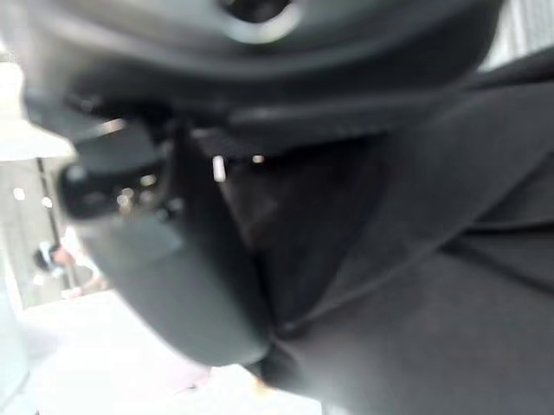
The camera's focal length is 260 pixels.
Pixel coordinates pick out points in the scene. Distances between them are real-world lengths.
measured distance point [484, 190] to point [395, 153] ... 0.027 m
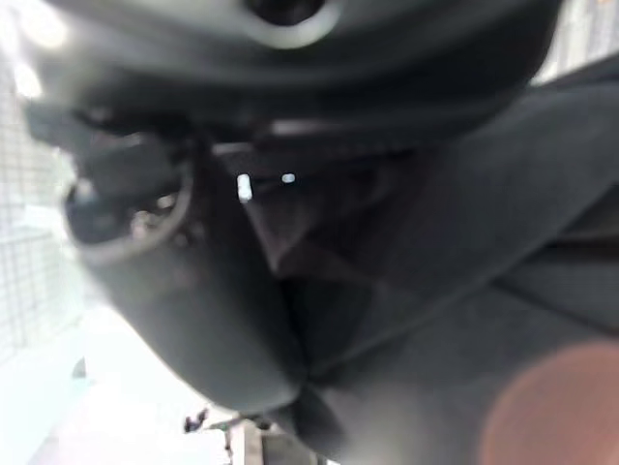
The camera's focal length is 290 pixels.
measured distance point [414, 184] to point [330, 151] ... 0.039 m
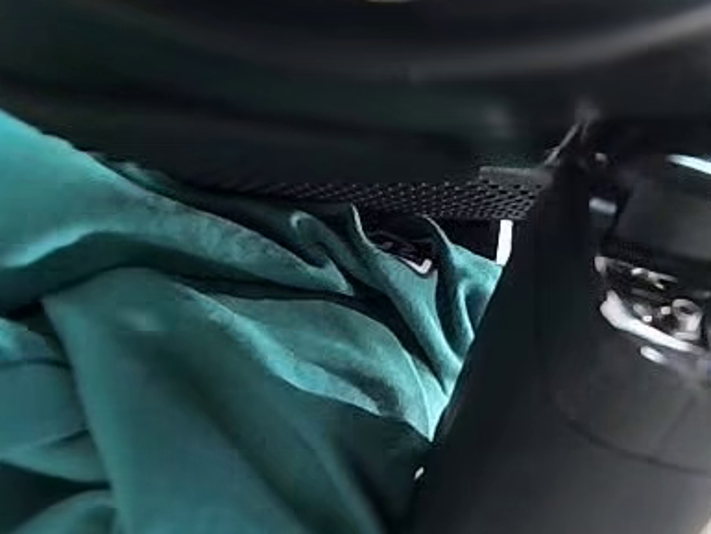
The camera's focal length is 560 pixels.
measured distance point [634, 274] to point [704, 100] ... 0.020 m
